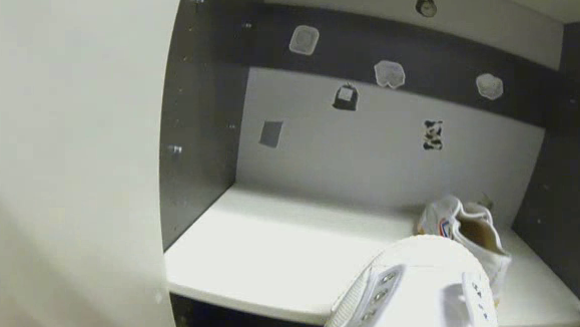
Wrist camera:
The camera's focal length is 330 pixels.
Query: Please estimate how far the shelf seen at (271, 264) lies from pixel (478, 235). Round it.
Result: Approx. 0.23 m
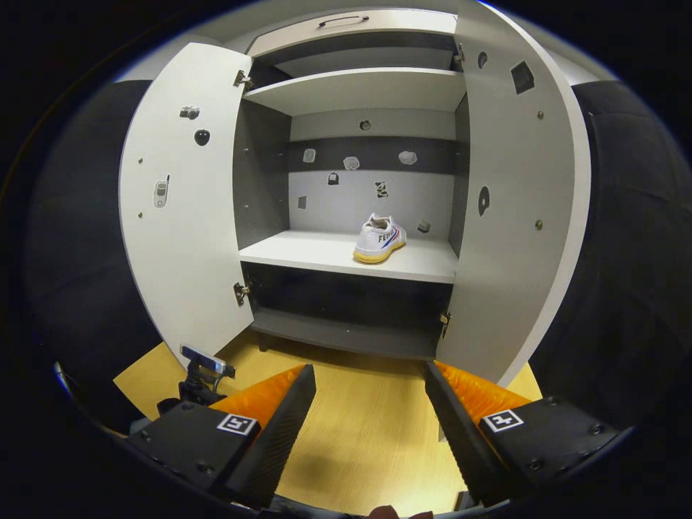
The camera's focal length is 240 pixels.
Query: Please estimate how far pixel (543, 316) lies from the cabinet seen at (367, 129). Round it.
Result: Approx. 0.65 m
